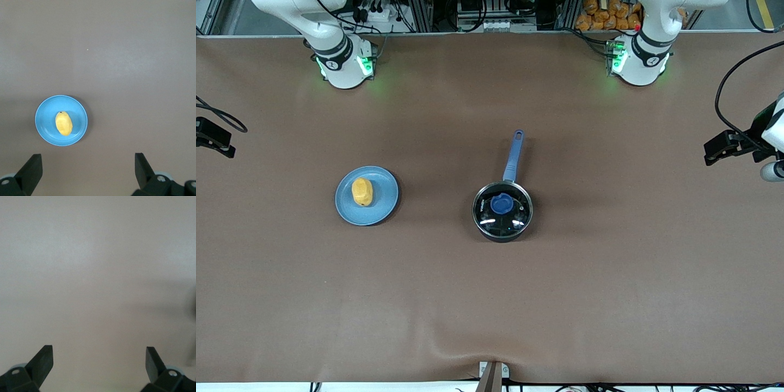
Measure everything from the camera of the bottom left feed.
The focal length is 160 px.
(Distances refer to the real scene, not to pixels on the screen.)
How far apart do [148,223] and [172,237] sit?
97mm

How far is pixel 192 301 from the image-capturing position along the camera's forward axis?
54.9 centimetres

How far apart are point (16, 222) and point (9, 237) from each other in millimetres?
59

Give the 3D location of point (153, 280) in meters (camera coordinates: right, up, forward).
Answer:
(0.197, 0.049, 0.550)

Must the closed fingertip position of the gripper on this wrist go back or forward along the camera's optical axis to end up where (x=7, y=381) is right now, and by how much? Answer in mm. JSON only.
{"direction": "back", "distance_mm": 64}

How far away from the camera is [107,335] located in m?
0.604

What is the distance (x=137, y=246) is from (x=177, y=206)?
7.08 inches

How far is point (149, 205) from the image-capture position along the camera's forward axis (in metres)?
0.509

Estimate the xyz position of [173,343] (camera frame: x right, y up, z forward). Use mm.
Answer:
(291, -191, 584)

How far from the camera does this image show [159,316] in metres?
0.571

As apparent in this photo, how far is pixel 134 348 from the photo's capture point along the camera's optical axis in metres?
0.602

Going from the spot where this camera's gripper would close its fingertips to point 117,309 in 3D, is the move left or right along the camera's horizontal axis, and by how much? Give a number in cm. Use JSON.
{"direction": "right", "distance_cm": 7.2}

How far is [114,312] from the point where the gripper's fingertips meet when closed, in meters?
0.426

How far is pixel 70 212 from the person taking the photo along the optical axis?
539mm

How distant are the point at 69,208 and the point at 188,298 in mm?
522

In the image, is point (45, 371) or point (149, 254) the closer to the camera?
point (45, 371)

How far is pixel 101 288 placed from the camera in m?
0.574

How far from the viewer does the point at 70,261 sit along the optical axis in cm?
56.8

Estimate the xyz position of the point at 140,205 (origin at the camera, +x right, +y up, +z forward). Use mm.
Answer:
(141, 293, 512)

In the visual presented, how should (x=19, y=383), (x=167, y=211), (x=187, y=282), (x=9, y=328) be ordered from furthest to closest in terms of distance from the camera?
(x=9, y=328) > (x=187, y=282) > (x=167, y=211) > (x=19, y=383)

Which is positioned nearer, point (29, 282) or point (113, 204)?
point (113, 204)

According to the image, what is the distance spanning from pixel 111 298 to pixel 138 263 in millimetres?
156

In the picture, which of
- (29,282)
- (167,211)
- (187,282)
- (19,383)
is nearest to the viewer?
(19,383)

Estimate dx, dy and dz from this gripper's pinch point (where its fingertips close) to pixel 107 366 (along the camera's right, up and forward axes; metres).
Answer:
(0.035, -0.226, 0.464)

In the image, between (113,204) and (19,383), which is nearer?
(19,383)

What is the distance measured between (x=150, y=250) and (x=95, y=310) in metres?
0.291

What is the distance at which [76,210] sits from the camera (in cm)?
53.6
